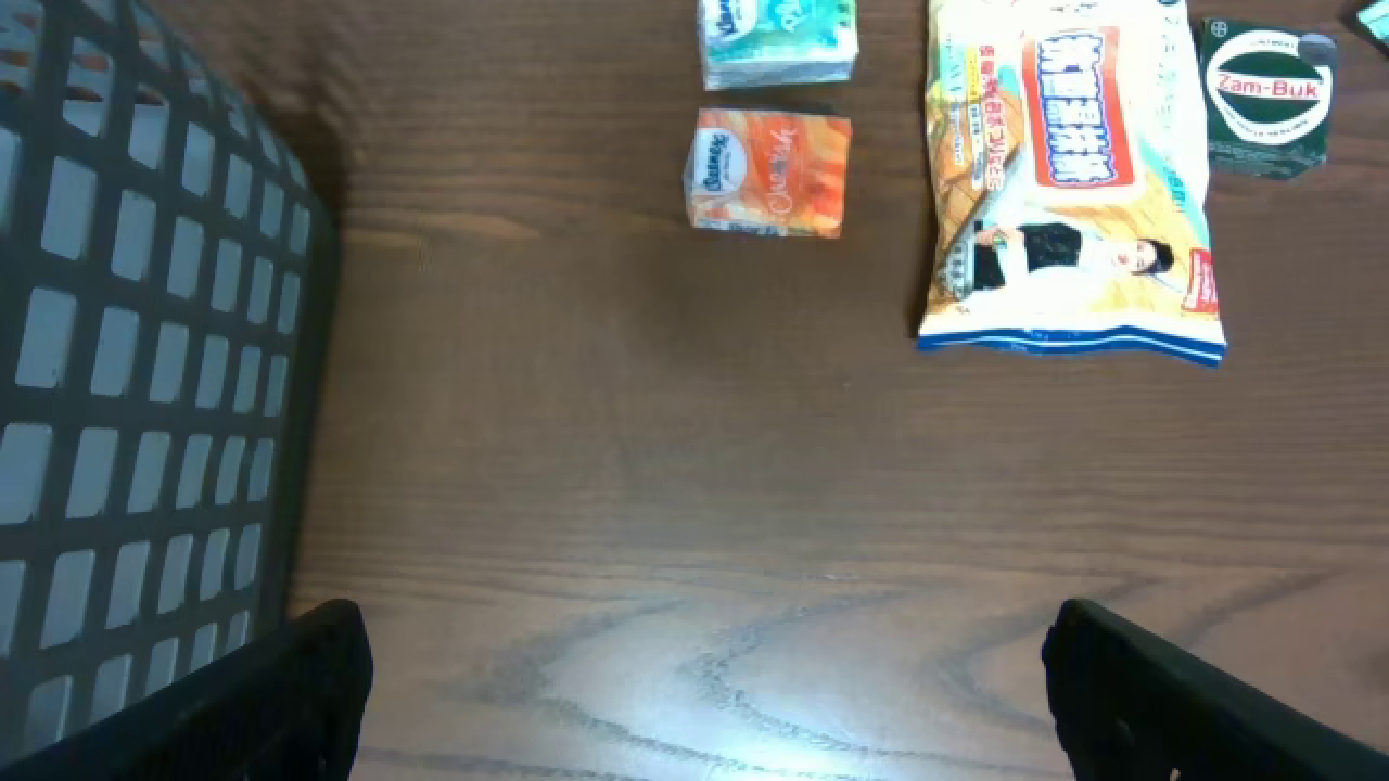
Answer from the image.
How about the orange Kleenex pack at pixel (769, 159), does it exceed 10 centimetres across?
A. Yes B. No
B
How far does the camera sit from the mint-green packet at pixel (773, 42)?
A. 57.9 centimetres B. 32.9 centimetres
B
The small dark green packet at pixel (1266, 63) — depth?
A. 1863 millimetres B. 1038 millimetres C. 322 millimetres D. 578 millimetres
C
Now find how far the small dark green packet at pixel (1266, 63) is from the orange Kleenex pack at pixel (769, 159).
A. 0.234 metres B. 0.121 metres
A
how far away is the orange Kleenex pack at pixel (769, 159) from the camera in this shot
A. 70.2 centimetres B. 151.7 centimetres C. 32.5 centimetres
C
